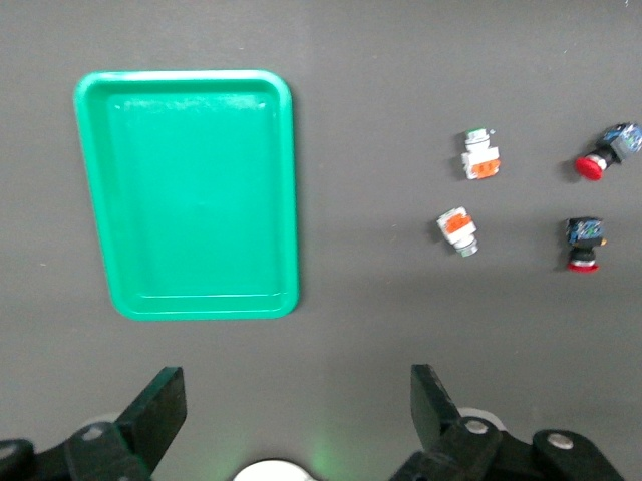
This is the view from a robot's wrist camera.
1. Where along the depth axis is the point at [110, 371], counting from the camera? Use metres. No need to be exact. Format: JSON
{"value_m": 0.61}
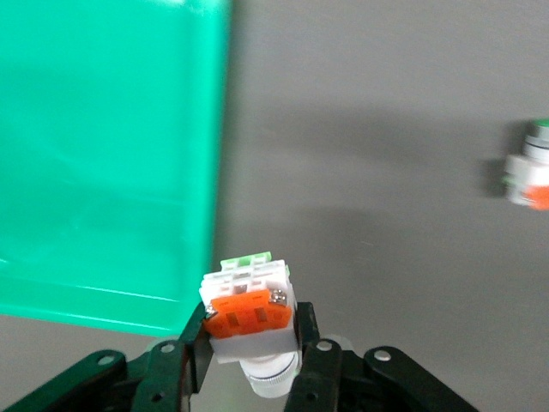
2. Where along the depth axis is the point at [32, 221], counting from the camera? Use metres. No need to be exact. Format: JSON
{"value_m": 0.31}
